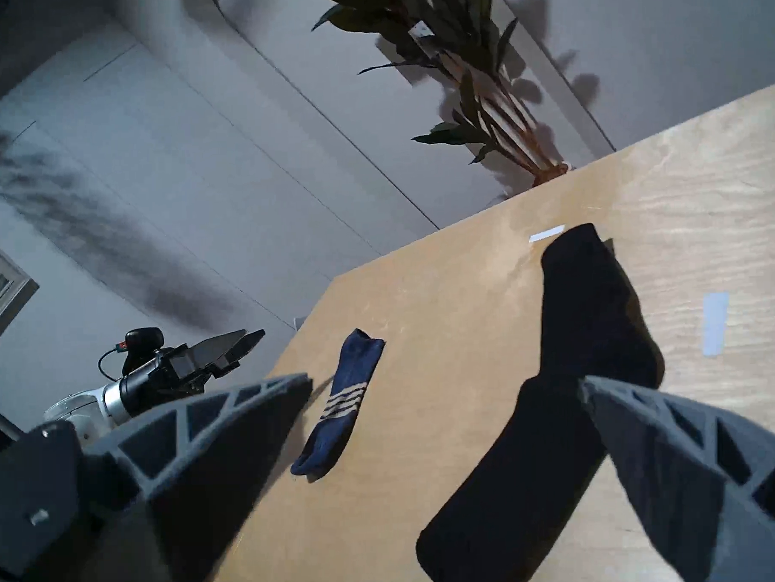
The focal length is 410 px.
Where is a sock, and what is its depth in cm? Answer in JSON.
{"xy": [358, 358], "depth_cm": 54.4}
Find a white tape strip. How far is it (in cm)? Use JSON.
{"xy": [714, 311], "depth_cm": 23.9}
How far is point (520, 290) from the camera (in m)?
0.40
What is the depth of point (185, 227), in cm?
221.5
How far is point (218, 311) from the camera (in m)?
2.23
